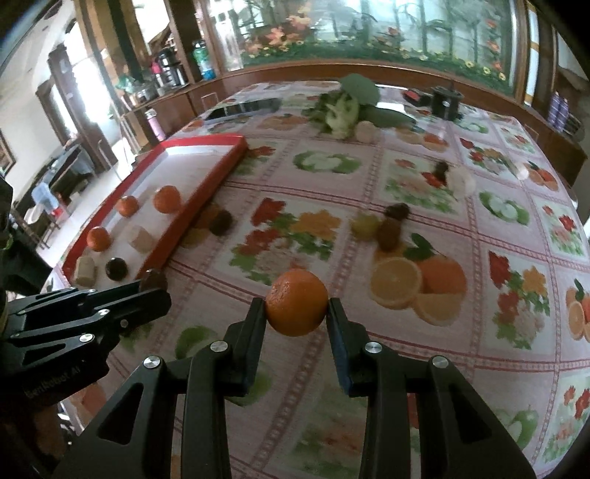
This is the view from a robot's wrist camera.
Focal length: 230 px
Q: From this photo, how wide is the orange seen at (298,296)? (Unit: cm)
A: 3 centimetres
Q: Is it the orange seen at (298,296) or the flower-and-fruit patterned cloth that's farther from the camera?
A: The flower-and-fruit patterned cloth
